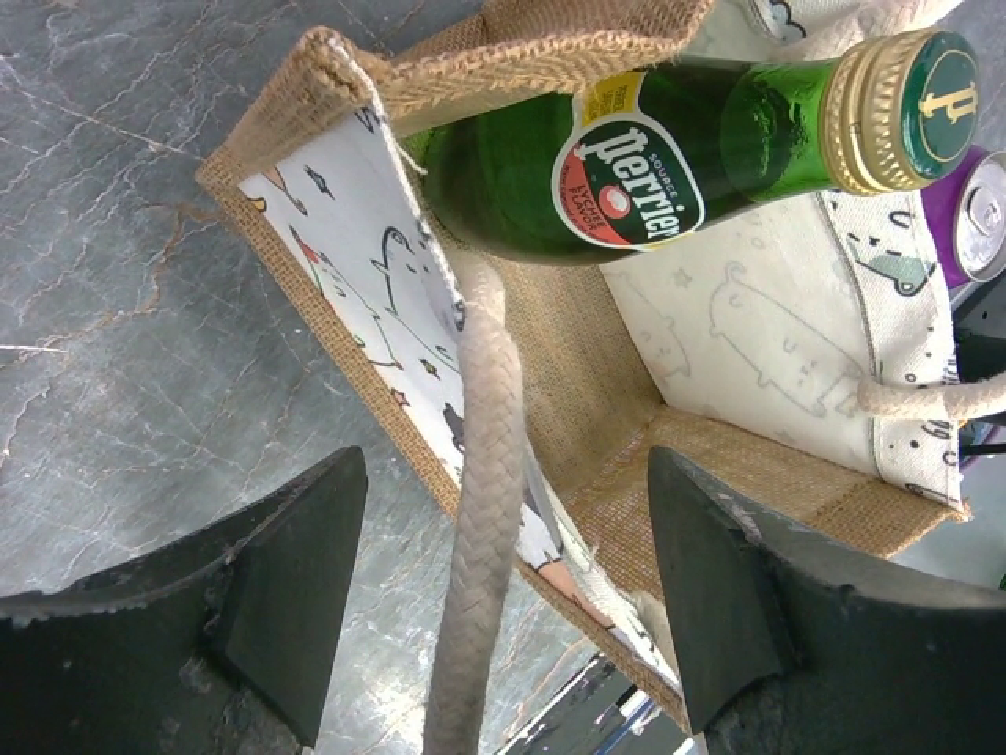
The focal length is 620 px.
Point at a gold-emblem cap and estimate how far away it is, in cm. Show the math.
Location: (899, 109)
Endpoints: (899, 35), (899, 189)
Apparent size = 189 - 35 = 154 px
Real size ≈ 2.6 cm
Depth = focal length * real size / apparent size = 620 * 2.6 / 154 = 10.5 cm
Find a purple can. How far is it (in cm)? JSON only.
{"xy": [965, 203], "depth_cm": 24.8}
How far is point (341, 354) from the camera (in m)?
0.248
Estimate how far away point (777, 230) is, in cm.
20.4
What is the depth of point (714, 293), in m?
0.251
